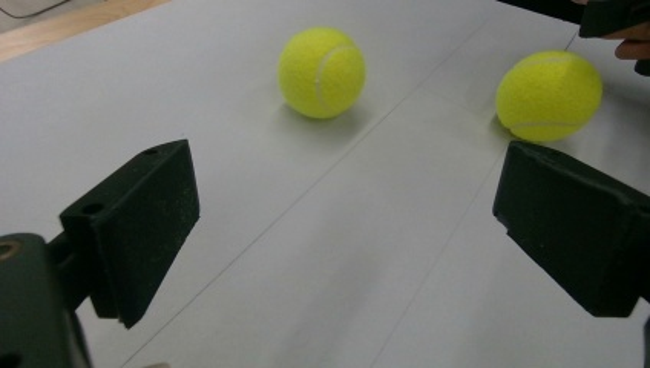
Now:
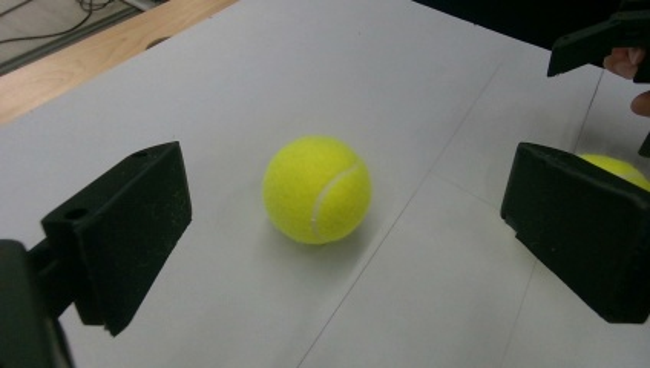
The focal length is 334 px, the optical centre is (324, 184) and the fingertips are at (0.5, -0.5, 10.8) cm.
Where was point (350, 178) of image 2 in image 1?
[347, 52]
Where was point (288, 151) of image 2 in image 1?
[299, 33]
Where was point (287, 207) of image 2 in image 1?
[296, 71]
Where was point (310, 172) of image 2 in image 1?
[316, 42]
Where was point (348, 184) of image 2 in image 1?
[346, 56]
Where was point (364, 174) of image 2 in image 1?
[359, 54]
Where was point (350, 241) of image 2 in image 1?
[348, 121]
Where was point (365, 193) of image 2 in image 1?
[360, 68]
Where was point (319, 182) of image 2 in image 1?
[323, 49]
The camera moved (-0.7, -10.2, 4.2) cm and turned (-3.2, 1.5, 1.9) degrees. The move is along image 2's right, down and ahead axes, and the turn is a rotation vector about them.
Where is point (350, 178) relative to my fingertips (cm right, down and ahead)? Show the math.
In image 1: (347, 52)
Lens distortion: small
With the camera's turn undone = (347, 52) rotated by (3.2, -1.5, -1.9) degrees = (334, 30)
Disparity in y = 30 - 178 = -148 px
Pixels from centre = 30 - 184 = -154 px
Depth = (focal length · move down - pixels from centre · move ahead) / disparity = (334 · (-10.2) - (-154) · 4.2) / (-148) = (-3406.8 - (-646.8)) / (-148) = -2760 / (-148) = 18.6 cm
Right of the camera = (x - centre x) · depth / focal length = (350 - 324) · 18.6 / 334 = 1.4 cm
Down from the camera = (y - centre y) · depth / focal length = (178 - 184) · 18.6 / 334 = -0.3 cm
Offset = (right, down, depth) - fingertips = (1.4, -0.3, 18.6) - (0.5, -0.5, 10.8) = (0.9, 0.2, 7.8) cm
Is that point where the fingertips would close? no
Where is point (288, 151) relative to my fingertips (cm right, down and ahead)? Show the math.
In image 1: (299, 33)
Lens distortion: small
With the camera's turn undone = (299, 33) rotated by (3.2, -1.5, -1.9) degrees = (284, 11)
Disparity in y = 11 - 151 = -140 px
Pixels from centre = 11 - 184 = -173 px
Depth = (focal length · move down - pixels from centre · move ahead) / disparity = (334 · (-10.2) - (-173) · 4.2) / (-140) = (-3406.8 - (-726.6)) / (-140) = -2680.2 / (-140) = 19.1 cm
Right of the camera = (x - centre x) · depth / focal length = (288 - 324) · 19.1 / 334 = -2.1 cm
Down from the camera = (y - centre y) · depth / focal length = (151 - 184) · 19.1 / 334 = -1.9 cm
Offset = (right, down, depth) - fingertips = (-2.1, -1.9, 19.1) - (0.5, -0.5, 10.8) = (-2.6, -1.4, 8.3) cm
Is that point where the fingertips would close? no
